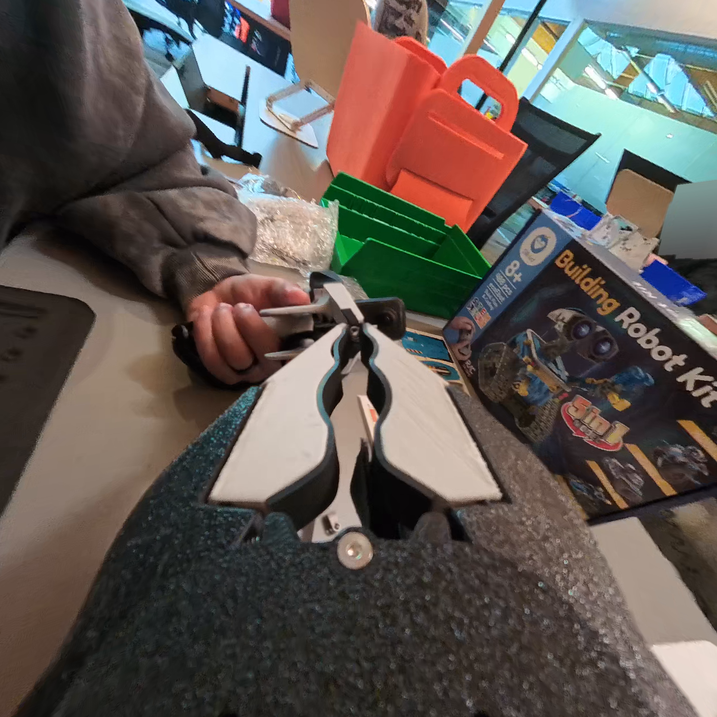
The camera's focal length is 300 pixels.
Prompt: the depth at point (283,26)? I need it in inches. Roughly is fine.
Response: 78 inches

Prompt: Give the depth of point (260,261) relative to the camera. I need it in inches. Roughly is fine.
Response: 17 inches

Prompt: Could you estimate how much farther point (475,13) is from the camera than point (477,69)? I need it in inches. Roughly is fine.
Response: 156 inches

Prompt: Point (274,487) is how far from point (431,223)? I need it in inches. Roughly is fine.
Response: 26 inches

